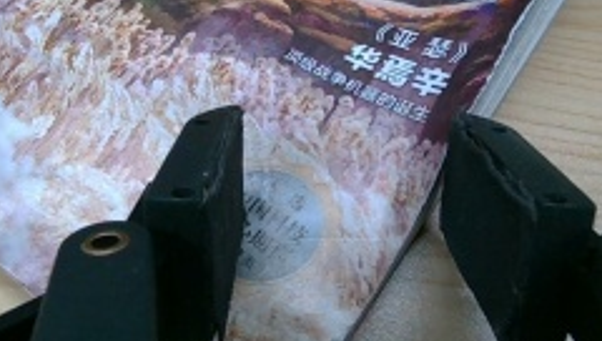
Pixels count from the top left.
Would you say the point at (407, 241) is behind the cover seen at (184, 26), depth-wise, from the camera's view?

no

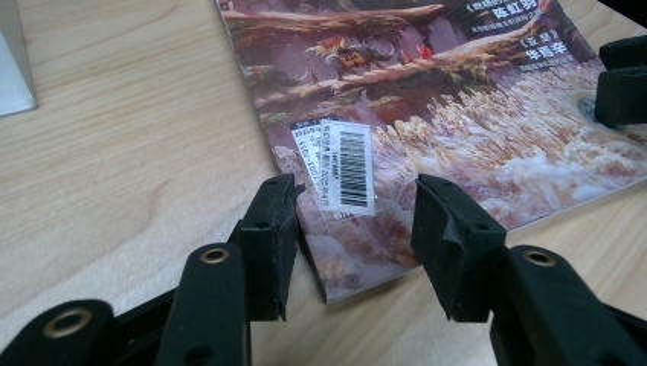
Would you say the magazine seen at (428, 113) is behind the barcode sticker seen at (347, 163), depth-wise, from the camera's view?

yes

